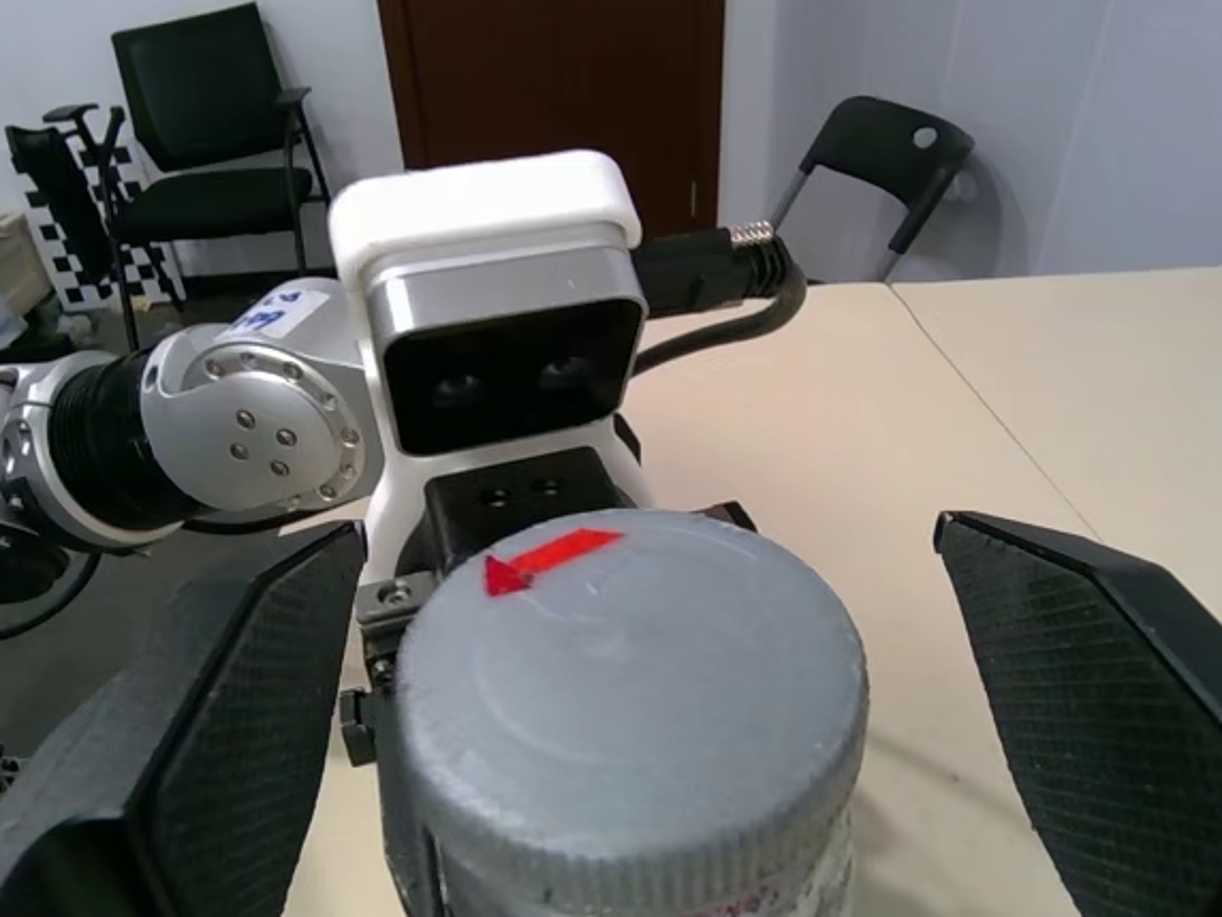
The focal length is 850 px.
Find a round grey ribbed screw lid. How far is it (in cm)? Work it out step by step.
Position in the image: (633, 732)
Edge pixels: (400, 713), (864, 713)
Size in pixels = 864 − 400 = 464 px
Actual size ≈ 4.2 cm
Depth = focal length × actual size / size in pixels = 850 × 4.2 / 464 = 7.7 cm
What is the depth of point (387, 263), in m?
0.12
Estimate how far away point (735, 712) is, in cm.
7.2
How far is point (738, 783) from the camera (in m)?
0.07
